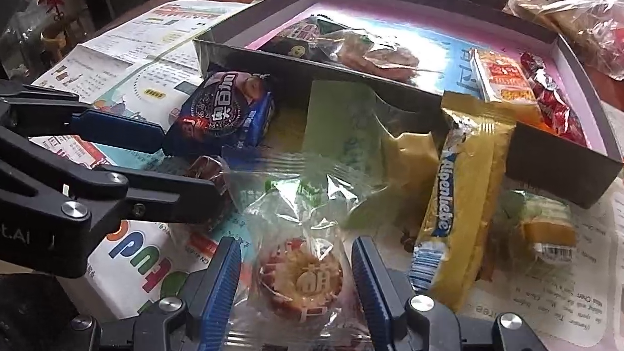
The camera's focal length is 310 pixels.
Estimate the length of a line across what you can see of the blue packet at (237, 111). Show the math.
Actual span ~ 5.8 cm
Opposite edges: (178, 116), (274, 109)
Span in the image = sqrt((274 - 178)**2 + (116 - 109)**2) = 96 px
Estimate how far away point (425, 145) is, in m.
0.13
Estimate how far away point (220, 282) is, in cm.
8.8
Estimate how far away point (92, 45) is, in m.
0.36
